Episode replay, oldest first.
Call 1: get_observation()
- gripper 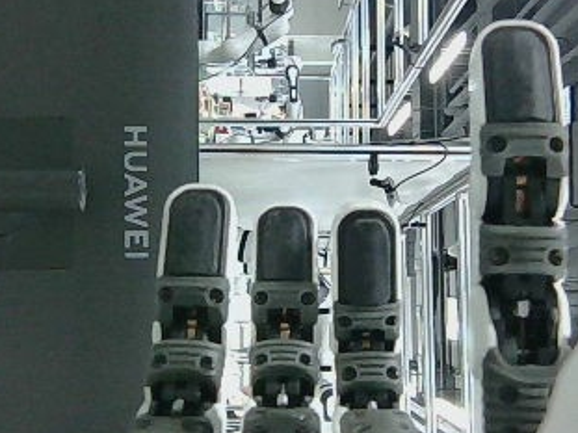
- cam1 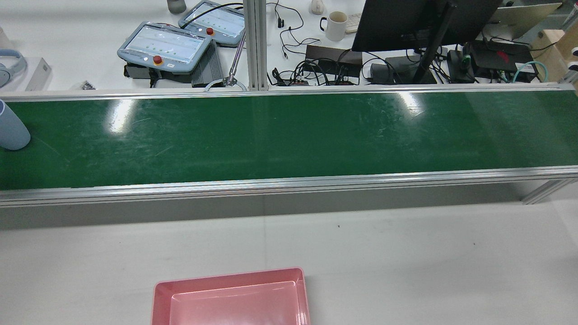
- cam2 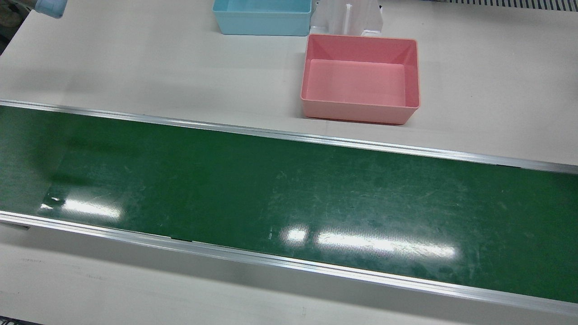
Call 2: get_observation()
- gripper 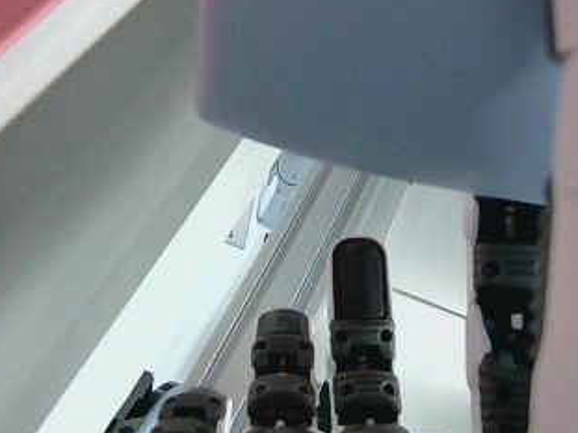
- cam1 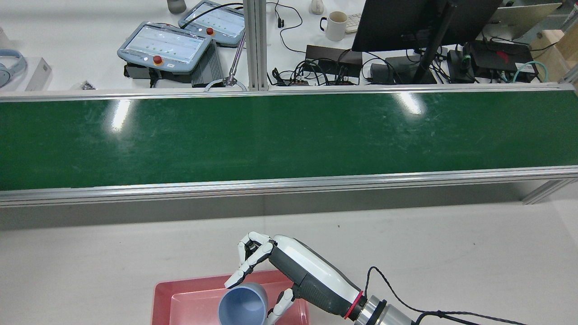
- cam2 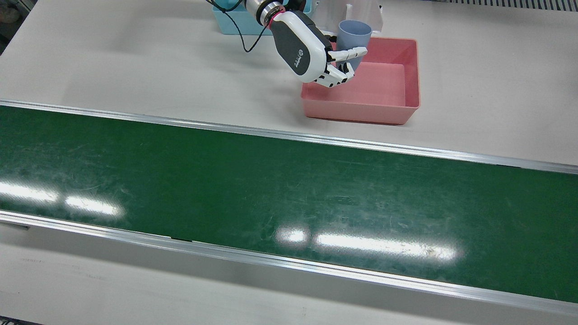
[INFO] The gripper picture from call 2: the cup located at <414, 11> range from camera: 0.130 m
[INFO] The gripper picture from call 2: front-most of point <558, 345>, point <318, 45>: Point <558, 345>
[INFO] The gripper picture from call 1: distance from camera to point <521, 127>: 0.184 m
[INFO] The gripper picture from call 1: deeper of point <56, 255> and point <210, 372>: Point <56, 255>
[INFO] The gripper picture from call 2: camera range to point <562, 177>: 0.089 m
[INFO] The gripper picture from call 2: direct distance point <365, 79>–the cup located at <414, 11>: 0.014 m
